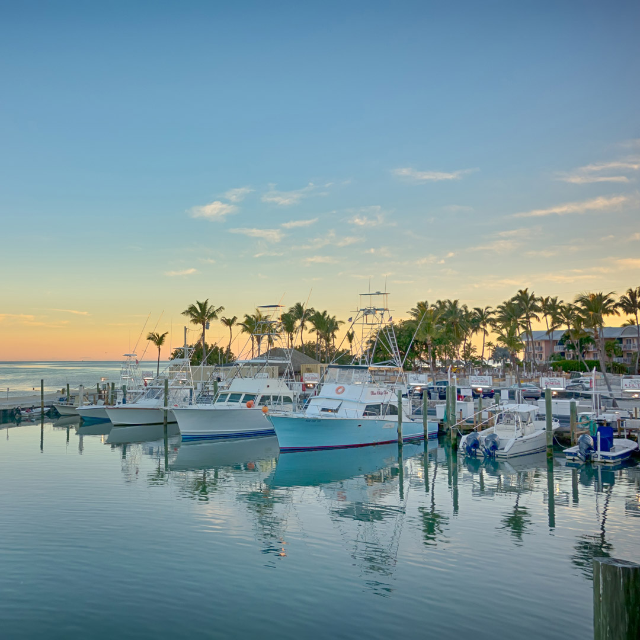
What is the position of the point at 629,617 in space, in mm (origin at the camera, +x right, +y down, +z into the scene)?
(3372, 3243, 6121)

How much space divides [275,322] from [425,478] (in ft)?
54.3

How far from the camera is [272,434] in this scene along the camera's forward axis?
3850 centimetres

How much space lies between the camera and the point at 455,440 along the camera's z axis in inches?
1236

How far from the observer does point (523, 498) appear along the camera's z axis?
20.4 metres

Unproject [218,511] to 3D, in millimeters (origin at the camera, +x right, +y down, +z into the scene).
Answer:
(-3305, 6215, 18281)

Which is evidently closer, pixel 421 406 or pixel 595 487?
pixel 595 487

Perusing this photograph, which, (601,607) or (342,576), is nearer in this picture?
(601,607)

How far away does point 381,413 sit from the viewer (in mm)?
33375

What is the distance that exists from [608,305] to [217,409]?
206 feet

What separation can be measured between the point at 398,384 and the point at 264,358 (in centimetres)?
1004

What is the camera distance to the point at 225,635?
31.9 ft

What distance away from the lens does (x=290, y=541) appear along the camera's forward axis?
15.1 meters

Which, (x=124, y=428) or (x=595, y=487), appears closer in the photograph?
(x=595, y=487)

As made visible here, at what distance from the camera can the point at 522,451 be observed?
29.3m

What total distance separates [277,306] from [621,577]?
30.6m

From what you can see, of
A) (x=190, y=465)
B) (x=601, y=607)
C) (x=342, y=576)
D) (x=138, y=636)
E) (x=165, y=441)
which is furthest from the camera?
(x=165, y=441)

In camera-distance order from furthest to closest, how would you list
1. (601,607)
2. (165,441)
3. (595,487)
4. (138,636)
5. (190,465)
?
(165,441) → (190,465) → (595,487) → (138,636) → (601,607)

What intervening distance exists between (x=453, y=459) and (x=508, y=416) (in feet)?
14.7

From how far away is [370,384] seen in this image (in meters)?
33.3

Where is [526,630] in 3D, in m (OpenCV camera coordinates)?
(3.66, 5.51, 9.97)

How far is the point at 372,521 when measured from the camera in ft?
57.0

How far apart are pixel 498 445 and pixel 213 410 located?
17340 mm
